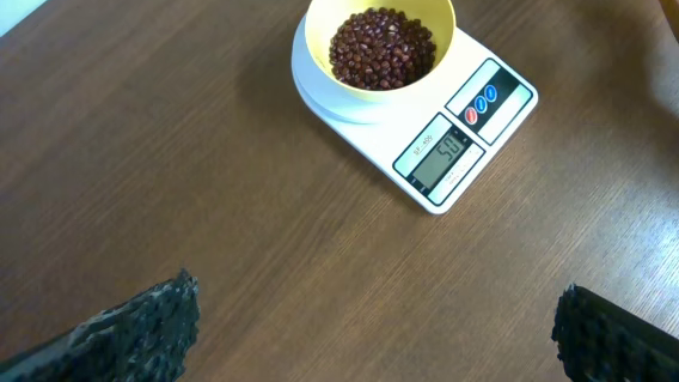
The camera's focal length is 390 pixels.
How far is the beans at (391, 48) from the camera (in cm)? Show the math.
Real span: about 9.2 cm
Endpoints: (331, 48), (435, 48)
Apparent span = 435 - 331 = 104 px
Distance = focal length * real span / apparent span = 390 * 9.2 / 104 = 34.5 cm
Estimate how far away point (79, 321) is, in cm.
34.0
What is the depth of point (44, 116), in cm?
39.5
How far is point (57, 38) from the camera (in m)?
0.419
